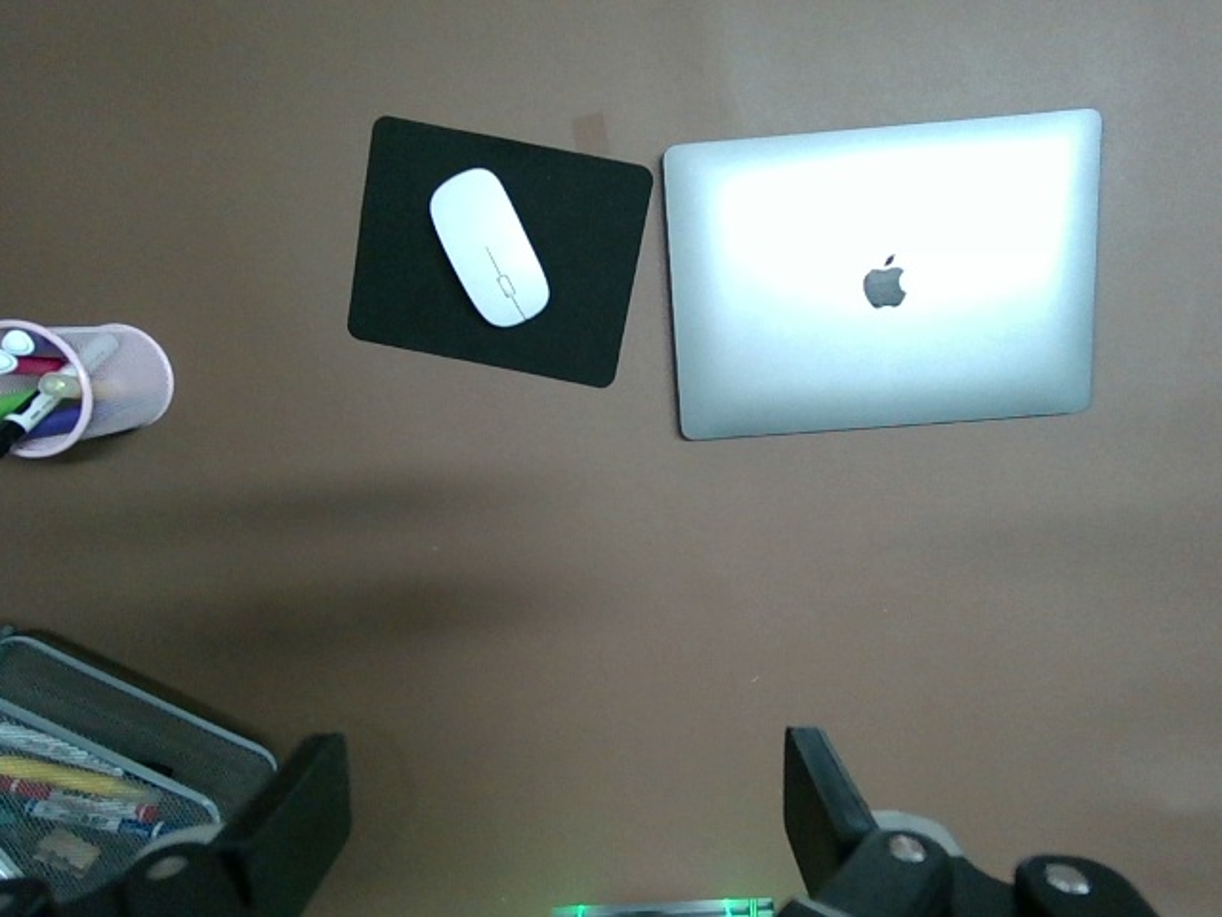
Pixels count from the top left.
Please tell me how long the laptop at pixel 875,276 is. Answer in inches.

approx. 11.8 inches

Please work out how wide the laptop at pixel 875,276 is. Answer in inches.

approx. 8.3 inches

